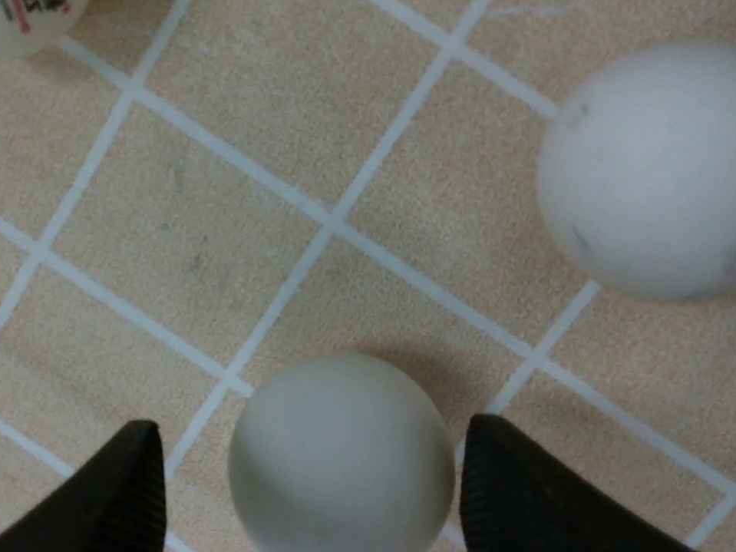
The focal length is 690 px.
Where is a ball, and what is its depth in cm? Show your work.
Location: (651, 150)
Endpoints: (649, 47), (649, 299)
Size in pixels = 299 - 47 = 252 px
Real size ~ 3.7 cm
Distance from the camera = focal length * real size / size in pixels = 690 * 3.7 / 252 = 10.1 cm
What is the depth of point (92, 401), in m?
0.15
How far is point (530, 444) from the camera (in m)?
0.10
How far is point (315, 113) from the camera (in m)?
0.14
